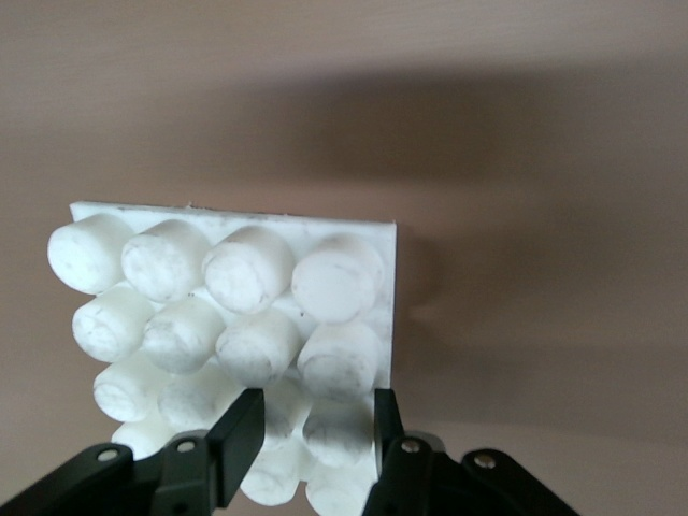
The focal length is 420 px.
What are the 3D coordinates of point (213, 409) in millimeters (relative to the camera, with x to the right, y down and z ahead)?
(-51, 57, 157)

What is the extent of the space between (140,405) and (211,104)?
4.70 inches

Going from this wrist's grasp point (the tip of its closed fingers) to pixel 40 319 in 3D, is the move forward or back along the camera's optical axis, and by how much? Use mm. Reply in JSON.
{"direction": "forward", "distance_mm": 49}

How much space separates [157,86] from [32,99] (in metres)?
0.057

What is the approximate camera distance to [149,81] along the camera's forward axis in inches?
5.80

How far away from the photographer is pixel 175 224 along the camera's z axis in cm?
15.1

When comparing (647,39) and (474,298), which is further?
(474,298)

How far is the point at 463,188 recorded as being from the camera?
0.137 m

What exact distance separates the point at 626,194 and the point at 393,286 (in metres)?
0.077

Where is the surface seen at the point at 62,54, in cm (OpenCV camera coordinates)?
(-10.4, -7.5, 15.1)

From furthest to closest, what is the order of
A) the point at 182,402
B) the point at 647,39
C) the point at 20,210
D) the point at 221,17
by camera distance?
the point at 20,210, the point at 182,402, the point at 221,17, the point at 647,39

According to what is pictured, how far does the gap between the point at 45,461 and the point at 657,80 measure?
0.365m

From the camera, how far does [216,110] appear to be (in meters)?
0.146

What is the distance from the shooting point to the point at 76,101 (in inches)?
6.21

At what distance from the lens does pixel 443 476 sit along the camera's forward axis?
11.0 centimetres

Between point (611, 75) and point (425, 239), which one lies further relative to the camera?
point (425, 239)

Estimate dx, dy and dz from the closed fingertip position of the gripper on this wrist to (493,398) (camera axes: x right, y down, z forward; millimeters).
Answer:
(70, -4, 2)

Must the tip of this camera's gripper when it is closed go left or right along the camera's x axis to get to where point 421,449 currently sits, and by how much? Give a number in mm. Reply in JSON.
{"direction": "right", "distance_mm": 32}

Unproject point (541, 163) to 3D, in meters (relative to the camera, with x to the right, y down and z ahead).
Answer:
(0.060, -0.030, 0.128)

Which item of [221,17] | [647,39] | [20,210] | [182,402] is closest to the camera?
[647,39]

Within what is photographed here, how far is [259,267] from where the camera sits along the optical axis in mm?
137

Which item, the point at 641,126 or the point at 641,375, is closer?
the point at 641,126

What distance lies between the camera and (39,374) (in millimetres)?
231

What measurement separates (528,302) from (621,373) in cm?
4.4

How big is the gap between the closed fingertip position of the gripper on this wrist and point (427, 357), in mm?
48

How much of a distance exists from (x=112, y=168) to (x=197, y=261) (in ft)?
0.187

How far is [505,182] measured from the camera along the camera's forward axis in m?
0.133
